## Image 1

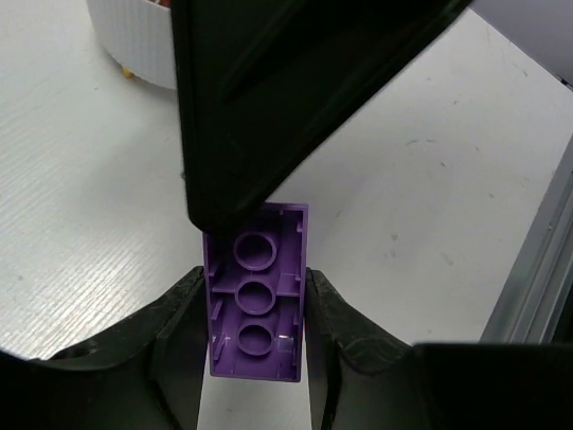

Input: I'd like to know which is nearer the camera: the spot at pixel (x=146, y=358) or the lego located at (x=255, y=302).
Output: the spot at pixel (x=146, y=358)
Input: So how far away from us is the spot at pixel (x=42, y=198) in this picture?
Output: 0.279 m
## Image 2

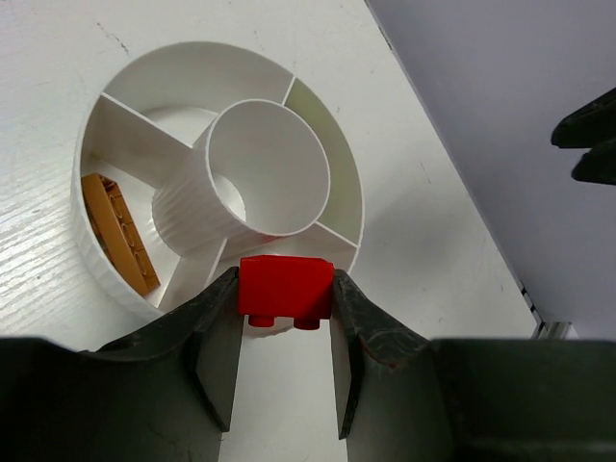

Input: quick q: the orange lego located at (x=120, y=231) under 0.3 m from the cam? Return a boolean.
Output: true
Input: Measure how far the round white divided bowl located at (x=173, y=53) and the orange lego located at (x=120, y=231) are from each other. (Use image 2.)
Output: 0.090 m
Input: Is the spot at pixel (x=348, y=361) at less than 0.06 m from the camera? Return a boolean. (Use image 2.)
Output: false
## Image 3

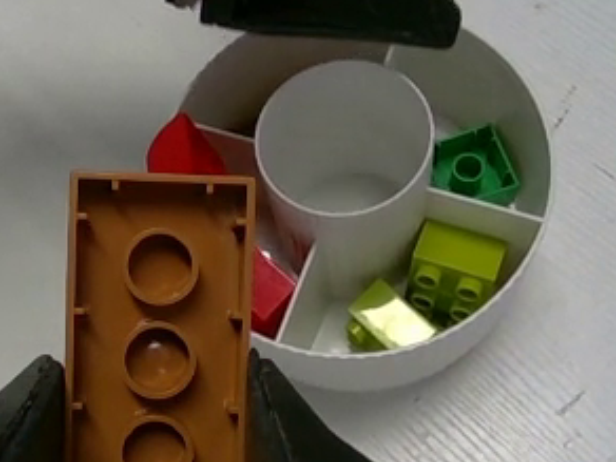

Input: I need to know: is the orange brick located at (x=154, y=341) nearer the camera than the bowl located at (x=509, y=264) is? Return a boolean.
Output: true
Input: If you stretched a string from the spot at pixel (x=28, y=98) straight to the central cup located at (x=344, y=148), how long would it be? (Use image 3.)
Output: 0.207 m
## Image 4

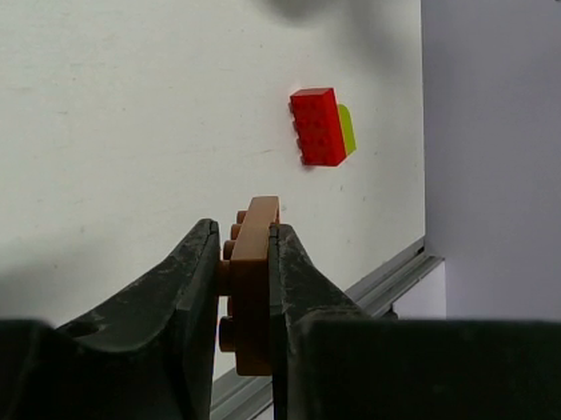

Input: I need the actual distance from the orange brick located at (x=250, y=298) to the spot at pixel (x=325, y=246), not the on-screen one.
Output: 0.376 m
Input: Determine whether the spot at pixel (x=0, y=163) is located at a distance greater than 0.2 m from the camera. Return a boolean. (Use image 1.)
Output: true
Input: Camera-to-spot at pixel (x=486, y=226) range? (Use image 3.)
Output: 0.320 m
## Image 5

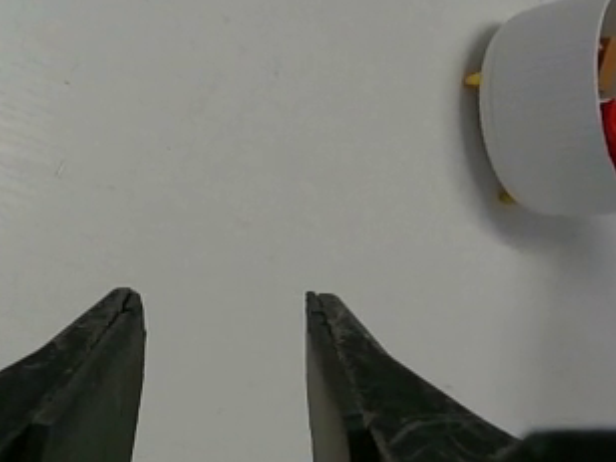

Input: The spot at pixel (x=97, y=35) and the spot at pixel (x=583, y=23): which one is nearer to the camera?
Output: the spot at pixel (x=97, y=35)
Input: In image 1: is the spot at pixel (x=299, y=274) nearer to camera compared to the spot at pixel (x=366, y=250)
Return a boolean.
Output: true
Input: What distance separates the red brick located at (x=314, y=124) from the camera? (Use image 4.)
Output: 0.429 m
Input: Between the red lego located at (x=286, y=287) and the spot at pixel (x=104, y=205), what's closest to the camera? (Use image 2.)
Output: the red lego located at (x=286, y=287)
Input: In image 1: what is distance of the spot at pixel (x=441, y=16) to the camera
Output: 0.084 m
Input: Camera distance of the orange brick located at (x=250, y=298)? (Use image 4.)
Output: 0.126 m
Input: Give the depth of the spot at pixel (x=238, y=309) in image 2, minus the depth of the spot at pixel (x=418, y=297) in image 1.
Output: -0.212 m
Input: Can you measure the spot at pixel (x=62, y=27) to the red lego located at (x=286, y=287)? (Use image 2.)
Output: 0.236 m
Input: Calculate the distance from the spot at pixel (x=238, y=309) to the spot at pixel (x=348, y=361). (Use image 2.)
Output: 0.054 m
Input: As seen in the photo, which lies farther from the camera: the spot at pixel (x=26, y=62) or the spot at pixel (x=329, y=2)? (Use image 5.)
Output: the spot at pixel (x=329, y=2)
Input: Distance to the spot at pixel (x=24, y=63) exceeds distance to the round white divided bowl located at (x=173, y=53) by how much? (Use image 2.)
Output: 0.042 m
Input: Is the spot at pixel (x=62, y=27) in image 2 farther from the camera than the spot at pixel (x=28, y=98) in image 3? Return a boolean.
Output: false
